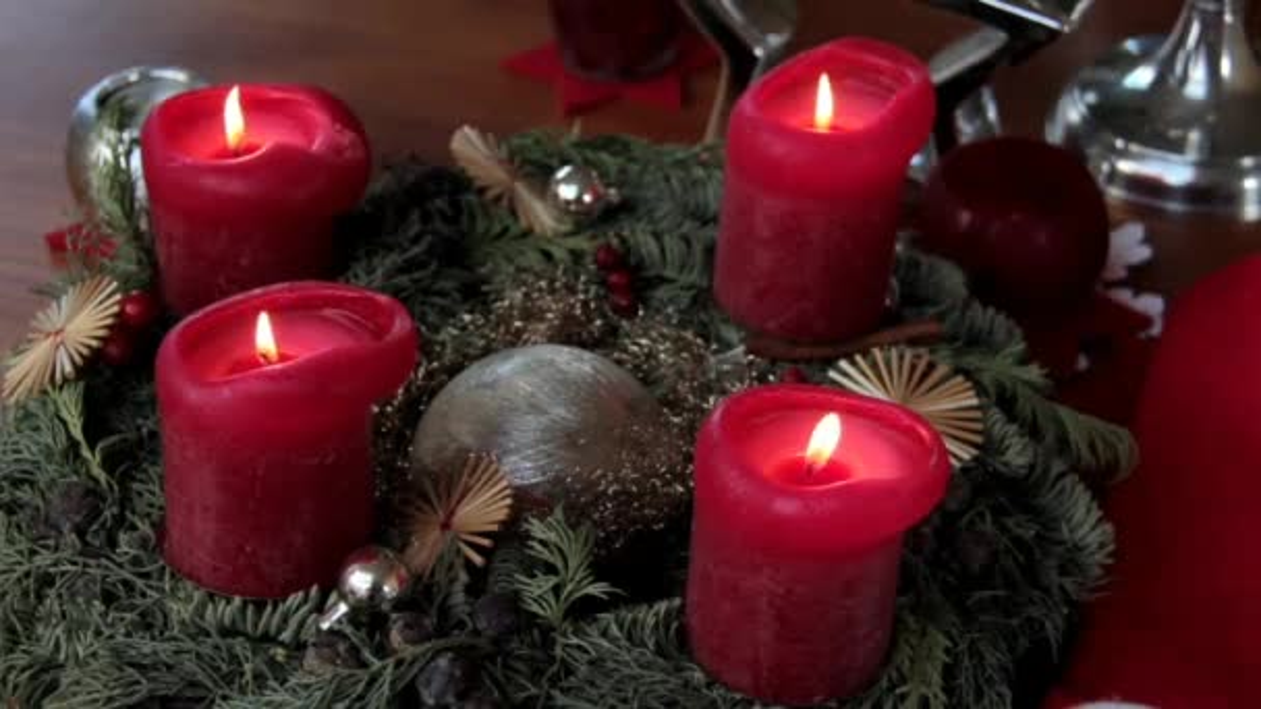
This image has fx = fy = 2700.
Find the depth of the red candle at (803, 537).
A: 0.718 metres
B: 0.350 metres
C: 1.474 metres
A
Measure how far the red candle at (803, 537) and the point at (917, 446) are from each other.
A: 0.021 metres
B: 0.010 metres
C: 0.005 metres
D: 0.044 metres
D
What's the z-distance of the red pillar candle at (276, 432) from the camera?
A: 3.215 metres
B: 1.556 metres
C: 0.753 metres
C
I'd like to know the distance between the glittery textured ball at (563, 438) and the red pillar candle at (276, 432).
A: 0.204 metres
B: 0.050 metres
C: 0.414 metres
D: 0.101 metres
D
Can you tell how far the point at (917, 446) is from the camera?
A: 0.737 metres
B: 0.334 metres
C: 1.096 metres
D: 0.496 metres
A
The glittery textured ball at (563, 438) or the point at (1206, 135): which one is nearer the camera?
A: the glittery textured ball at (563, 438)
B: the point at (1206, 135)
A
